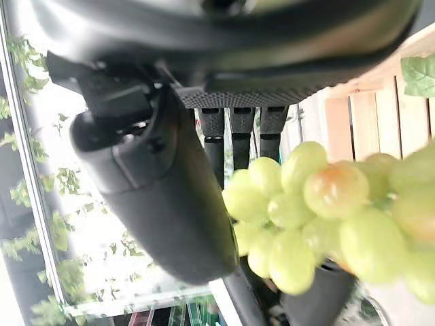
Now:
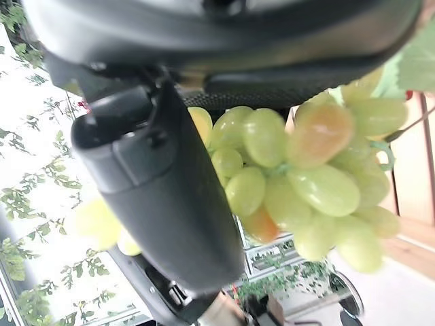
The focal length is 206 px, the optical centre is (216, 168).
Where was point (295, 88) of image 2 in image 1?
on the gripper
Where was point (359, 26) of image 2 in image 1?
on the gripper
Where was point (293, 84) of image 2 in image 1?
on the gripper
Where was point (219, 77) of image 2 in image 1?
on the gripper
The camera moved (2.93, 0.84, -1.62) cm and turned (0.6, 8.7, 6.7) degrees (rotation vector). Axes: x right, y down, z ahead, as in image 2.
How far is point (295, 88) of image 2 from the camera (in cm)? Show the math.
Match in image 1: it moves with the camera, so can't triangulate
Depth by eye ≈ 6.7 cm
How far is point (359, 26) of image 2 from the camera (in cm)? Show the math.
Match in image 1: it moves with the camera, so can't triangulate
Depth by eye ≈ 4.9 cm
